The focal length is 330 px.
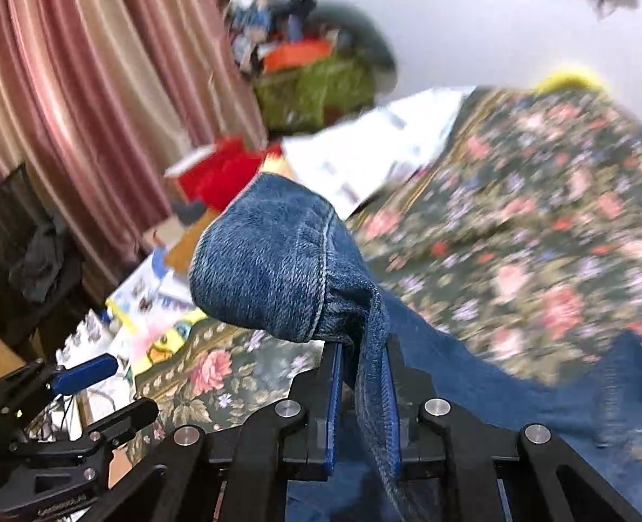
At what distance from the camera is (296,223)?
0.130 metres

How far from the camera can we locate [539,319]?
0.287 m

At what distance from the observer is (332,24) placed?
3.992ft

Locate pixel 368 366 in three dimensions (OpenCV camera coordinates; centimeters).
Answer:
(1.5, 3.4, 10.2)

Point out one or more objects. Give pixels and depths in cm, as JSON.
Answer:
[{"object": "bed", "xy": [599, 227], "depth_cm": 34.3}, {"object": "sleeve", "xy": [275, 270], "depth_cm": 11.8}]

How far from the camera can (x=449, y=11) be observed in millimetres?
1049

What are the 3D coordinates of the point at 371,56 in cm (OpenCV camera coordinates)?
(22.1, -99.5, 138.3)

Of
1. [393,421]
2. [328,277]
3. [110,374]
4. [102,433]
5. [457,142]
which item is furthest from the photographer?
[457,142]

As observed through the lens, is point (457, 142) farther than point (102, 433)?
Yes

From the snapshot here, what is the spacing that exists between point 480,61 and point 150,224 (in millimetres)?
1719

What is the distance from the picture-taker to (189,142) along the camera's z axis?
5.030ft

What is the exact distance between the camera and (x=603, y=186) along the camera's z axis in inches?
15.13

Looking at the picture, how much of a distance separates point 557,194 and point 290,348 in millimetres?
439

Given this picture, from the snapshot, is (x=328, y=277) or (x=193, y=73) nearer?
(x=328, y=277)

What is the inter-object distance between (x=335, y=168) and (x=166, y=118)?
1.270 metres

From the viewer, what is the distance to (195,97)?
1.476m

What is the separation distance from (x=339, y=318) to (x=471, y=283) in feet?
0.967

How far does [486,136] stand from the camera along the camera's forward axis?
0.500 m
